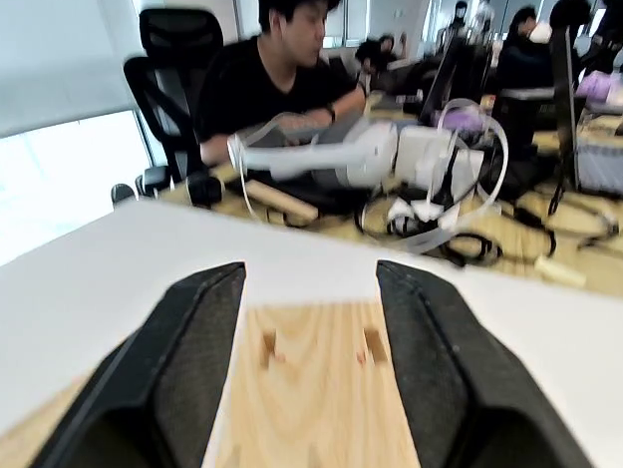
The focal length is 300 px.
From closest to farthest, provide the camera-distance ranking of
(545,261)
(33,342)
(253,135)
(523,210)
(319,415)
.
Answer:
(319,415) → (33,342) → (545,261) → (523,210) → (253,135)

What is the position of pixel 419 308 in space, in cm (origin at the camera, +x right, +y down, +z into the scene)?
(2.4, 1.7, 6.8)

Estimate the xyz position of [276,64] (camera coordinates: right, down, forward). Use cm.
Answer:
(-10.7, -51.7, 96.0)

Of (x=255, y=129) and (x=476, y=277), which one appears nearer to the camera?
(x=476, y=277)

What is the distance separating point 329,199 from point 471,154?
0.707 feet

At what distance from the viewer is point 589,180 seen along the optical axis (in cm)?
55.1

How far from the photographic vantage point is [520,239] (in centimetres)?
42.1

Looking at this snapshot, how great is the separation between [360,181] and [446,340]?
17.20 inches

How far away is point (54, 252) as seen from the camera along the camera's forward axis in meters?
0.424

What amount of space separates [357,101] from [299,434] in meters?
1.232

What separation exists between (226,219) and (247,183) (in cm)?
7.9

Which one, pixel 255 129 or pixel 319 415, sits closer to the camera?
pixel 319 415

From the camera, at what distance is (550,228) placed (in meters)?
0.437

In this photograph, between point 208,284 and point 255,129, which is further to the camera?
point 255,129

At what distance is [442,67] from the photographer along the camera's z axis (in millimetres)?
728

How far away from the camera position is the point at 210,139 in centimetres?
97.7

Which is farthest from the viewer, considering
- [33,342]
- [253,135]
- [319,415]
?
[253,135]

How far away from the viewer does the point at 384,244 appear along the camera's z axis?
414 mm

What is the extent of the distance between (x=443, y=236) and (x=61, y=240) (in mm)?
546

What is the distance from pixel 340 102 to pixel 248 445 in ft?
3.893

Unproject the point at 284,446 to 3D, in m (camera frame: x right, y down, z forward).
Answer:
(-0.016, 0.127, 0.174)

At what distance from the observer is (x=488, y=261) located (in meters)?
0.370

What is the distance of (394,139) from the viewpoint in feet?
1.606
